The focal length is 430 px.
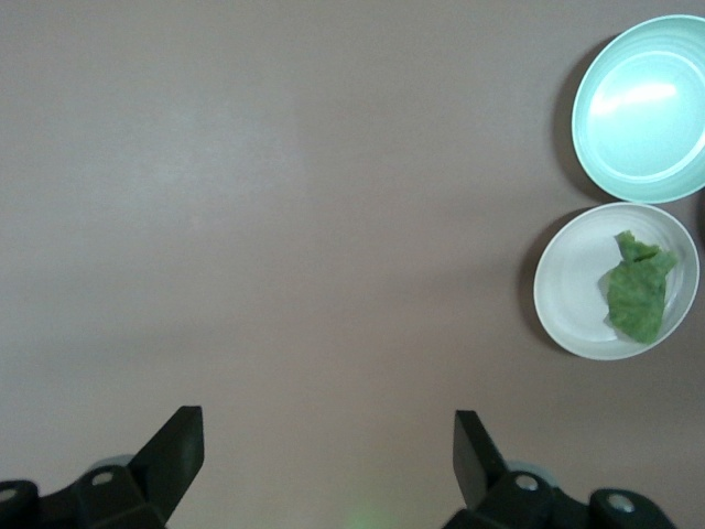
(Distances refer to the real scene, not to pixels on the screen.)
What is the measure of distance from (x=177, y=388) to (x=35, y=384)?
0.655 feet

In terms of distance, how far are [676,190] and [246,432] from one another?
2.064ft

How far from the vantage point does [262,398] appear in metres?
0.585

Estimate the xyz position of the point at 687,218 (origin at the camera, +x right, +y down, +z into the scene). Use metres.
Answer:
(0.410, -0.062, 0.523)

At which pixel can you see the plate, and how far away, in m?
[567, 292], 0.542 m

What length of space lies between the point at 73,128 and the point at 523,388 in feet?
2.174

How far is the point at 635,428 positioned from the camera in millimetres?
585

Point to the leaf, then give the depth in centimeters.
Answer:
(638,292), 51.8 centimeters

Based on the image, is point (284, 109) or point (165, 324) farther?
point (165, 324)

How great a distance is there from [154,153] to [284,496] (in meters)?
0.503

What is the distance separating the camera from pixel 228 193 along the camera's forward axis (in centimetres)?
52.6

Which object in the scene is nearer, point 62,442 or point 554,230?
point 554,230

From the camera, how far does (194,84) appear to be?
0.500m

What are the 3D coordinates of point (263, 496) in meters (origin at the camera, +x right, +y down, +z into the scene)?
(-0.135, 0.332, 0.619)

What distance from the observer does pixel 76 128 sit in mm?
513

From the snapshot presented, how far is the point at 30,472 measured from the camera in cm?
61.8

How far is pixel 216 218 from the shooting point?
53.3 cm

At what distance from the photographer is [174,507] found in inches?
4.92
